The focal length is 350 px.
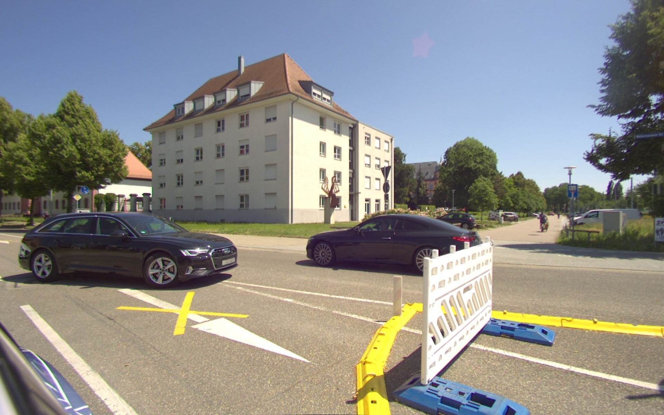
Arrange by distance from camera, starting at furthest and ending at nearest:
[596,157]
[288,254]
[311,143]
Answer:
[311,143]
[596,157]
[288,254]

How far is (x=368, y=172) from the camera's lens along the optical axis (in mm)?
43796

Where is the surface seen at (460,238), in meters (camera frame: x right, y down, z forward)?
(2.91, 0.67, 7.50)

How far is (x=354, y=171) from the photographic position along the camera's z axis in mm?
42245

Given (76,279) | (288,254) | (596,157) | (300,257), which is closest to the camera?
(76,279)

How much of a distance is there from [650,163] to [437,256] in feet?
48.0

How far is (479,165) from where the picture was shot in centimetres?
7618

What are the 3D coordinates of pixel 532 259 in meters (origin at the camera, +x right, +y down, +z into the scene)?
(4.10, 1.02, 6.89)

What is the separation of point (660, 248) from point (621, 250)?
113cm

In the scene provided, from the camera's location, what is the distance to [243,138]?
35.0m

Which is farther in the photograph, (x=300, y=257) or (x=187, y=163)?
(x=187, y=163)

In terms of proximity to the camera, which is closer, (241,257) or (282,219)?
(241,257)

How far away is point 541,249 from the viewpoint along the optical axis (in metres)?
6.86

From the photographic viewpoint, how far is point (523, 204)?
75.8m

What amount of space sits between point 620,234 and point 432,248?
14.9 m

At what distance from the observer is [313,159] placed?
3425 cm

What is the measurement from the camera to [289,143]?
103ft

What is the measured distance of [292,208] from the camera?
3138cm

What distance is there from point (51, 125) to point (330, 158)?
24285 mm

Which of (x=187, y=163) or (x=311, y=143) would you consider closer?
(x=311, y=143)

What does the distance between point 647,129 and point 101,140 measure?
114ft

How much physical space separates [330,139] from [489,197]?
2418cm

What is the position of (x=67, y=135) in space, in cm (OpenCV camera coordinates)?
(-2011, -538, 2681)
